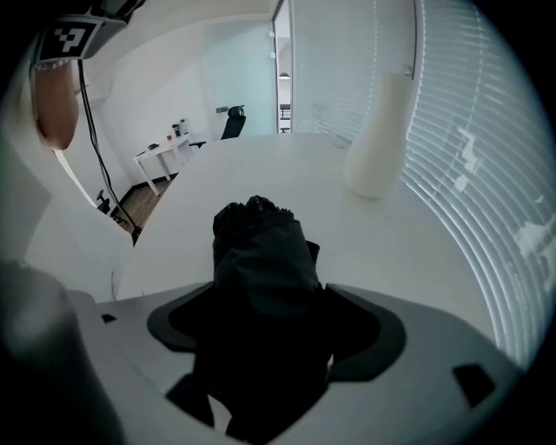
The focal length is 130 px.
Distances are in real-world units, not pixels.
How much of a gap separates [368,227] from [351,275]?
0.084 metres

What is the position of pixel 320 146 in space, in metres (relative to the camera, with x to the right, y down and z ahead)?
(0.147, -0.258, 0.403)

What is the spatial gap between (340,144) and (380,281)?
500mm

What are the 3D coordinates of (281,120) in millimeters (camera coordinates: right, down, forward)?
(60, -1628, 1805)

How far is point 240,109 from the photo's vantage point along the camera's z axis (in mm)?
1232

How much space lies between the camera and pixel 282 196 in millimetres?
214

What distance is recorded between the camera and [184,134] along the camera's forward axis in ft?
5.059

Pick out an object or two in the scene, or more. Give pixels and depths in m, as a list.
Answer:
- umbrella (259, 252): 0.098 m

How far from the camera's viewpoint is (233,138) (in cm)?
51.1

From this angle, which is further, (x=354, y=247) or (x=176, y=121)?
(x=176, y=121)

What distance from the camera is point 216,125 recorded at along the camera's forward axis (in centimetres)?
157.2

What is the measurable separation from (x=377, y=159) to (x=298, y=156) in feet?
0.715

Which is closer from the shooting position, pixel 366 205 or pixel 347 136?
pixel 366 205

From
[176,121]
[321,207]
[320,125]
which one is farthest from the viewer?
[176,121]

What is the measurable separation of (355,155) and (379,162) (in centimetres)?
4.0

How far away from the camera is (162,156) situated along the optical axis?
1624mm

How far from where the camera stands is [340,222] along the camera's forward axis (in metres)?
0.174

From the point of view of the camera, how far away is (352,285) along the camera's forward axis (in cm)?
11.5
